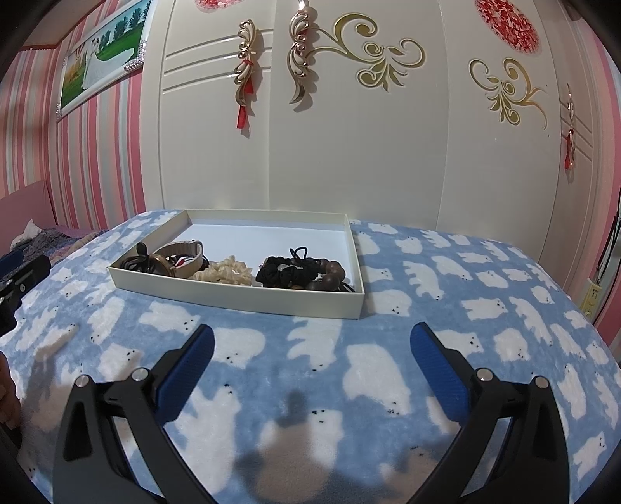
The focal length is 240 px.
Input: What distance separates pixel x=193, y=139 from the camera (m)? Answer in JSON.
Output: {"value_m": 0.479}
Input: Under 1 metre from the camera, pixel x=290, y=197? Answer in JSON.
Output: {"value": true}
